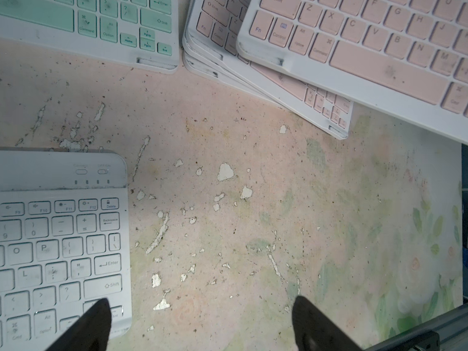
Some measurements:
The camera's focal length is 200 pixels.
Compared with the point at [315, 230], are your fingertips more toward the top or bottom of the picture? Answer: bottom
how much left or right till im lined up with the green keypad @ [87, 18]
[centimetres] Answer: 9.8 cm left
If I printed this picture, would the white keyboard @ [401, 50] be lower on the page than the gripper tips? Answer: no
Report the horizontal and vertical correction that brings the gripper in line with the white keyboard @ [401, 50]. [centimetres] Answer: 15.8 cm right, then 10.0 cm up
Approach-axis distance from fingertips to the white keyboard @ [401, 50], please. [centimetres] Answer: 12.6 cm
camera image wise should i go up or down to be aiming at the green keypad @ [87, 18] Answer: up
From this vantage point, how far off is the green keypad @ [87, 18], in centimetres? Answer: 17.3 cm
